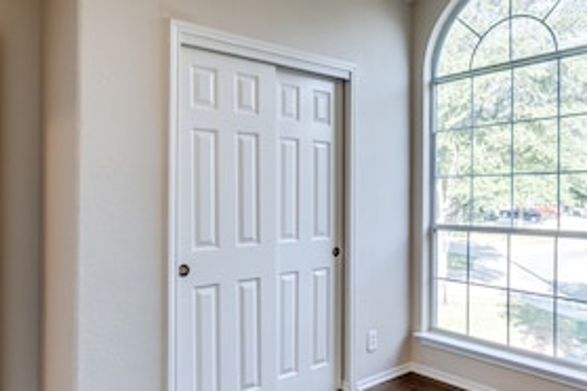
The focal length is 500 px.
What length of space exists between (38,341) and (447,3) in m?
3.01

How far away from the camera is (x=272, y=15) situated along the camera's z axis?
266 cm

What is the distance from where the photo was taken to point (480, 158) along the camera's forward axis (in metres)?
2.99

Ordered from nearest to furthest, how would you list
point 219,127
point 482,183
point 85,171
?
point 85,171, point 219,127, point 482,183

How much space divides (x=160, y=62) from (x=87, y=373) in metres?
1.35

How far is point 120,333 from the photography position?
2.18m

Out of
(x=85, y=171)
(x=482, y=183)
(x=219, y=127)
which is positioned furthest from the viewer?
(x=482, y=183)

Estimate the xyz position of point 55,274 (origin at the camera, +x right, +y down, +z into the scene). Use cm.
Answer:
(-105, 35, 235)

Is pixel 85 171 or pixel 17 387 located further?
pixel 17 387

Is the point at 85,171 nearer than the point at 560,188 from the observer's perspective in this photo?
Yes

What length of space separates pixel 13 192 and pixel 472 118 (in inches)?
101

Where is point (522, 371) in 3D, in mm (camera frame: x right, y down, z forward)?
(1292, 977, 2677)

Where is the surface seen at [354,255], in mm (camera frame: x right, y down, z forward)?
(393, 365, 3016)

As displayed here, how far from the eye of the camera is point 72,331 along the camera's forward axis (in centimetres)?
212

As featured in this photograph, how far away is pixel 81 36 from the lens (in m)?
2.09

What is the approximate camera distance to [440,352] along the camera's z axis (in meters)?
3.14

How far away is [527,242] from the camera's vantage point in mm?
2746

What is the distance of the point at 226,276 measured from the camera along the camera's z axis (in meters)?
2.54

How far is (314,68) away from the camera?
2838 mm

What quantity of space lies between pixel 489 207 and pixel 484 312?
2.11ft

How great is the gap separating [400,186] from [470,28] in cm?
109

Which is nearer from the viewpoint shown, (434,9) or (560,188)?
(560,188)

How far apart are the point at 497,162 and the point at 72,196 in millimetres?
2265
